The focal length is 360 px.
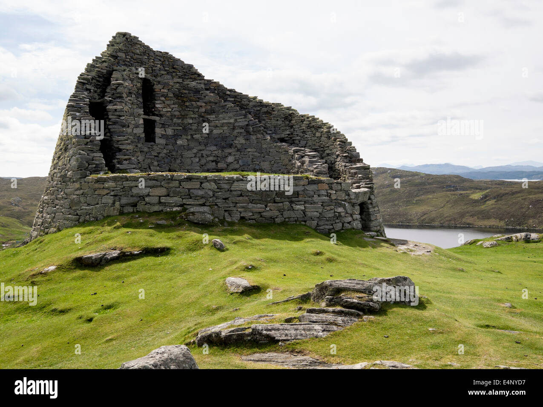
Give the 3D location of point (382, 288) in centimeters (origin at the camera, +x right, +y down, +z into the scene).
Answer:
(309, 237, 1010)

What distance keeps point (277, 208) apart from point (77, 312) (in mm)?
11961

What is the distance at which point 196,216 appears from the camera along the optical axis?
1975 centimetres

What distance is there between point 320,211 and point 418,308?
12576 millimetres

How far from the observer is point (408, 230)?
7217 centimetres

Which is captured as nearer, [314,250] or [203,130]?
[314,250]

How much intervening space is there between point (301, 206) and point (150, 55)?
59.1 feet

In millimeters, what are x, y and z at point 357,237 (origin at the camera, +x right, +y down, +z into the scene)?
(5325, 2112, 22397)

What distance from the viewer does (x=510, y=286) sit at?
15589 mm

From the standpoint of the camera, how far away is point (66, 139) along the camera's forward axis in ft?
78.4

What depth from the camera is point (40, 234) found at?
23361mm

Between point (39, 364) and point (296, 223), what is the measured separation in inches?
578

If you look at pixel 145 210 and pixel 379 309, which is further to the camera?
pixel 145 210

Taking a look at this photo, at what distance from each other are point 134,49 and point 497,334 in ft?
97.0

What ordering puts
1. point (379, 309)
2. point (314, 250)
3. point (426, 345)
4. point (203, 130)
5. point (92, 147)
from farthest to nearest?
1. point (203, 130)
2. point (92, 147)
3. point (314, 250)
4. point (379, 309)
5. point (426, 345)

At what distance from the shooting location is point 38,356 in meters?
10.0

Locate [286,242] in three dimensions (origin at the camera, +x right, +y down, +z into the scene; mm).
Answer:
(777, 2054, 18941)

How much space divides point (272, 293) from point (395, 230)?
65135mm

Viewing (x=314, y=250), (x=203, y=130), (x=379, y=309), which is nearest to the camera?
(x=379, y=309)

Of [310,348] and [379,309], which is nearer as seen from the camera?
[310,348]

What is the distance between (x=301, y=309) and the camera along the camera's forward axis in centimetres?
997

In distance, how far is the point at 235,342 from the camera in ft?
28.2

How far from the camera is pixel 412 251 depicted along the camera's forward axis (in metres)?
21.0
